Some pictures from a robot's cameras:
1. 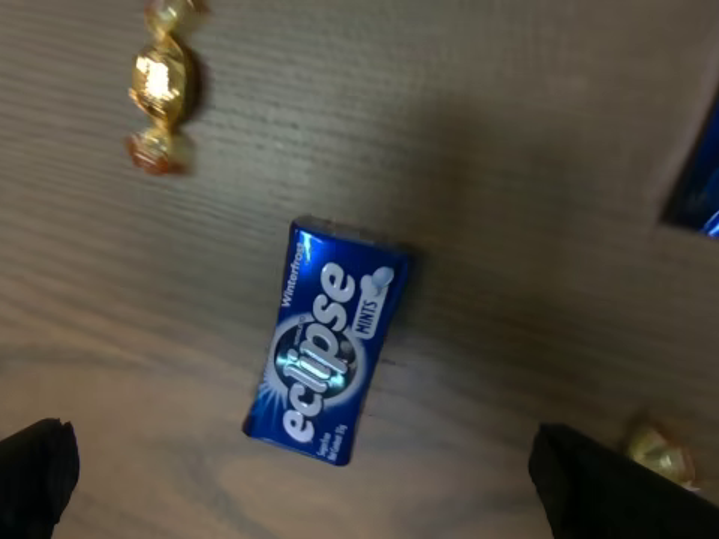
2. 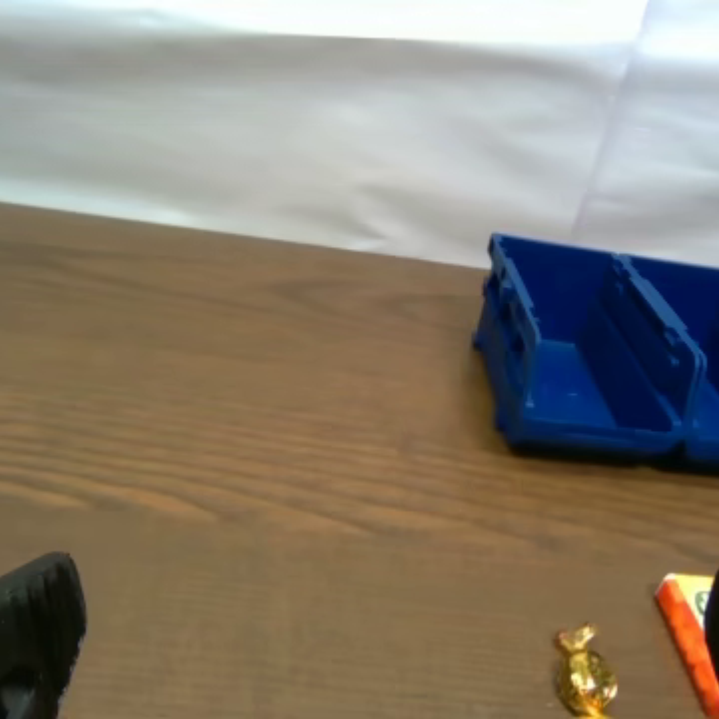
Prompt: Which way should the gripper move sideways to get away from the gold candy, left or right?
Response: left

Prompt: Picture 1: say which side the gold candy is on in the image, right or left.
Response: left

